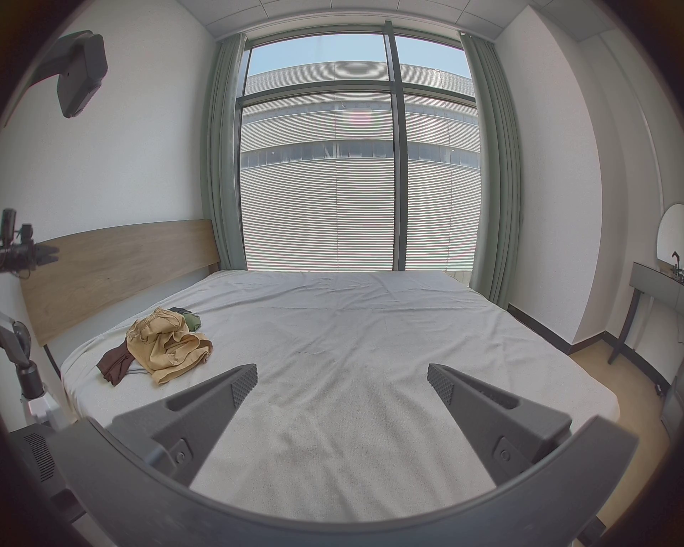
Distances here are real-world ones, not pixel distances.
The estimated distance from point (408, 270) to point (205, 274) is 1.71 m.
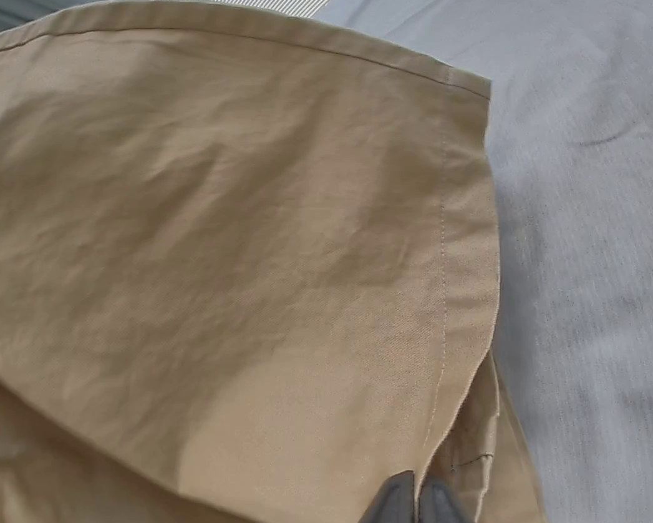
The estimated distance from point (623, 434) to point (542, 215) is 0.10 m.
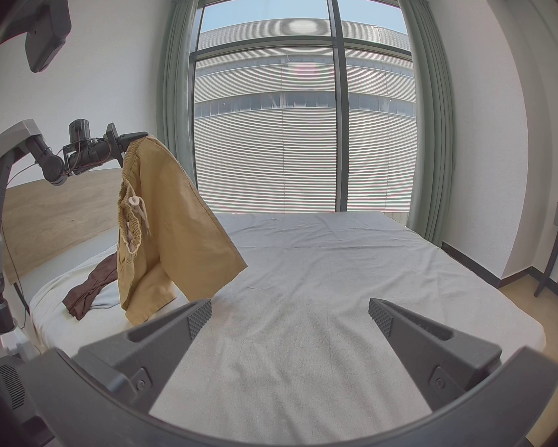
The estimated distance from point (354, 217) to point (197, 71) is 2.10 m.
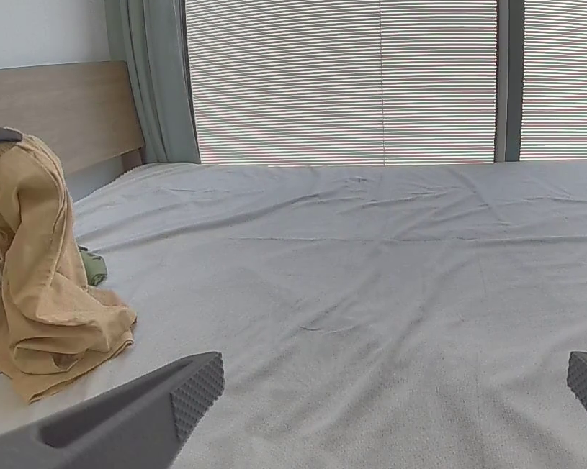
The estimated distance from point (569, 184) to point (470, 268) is 0.65 m.
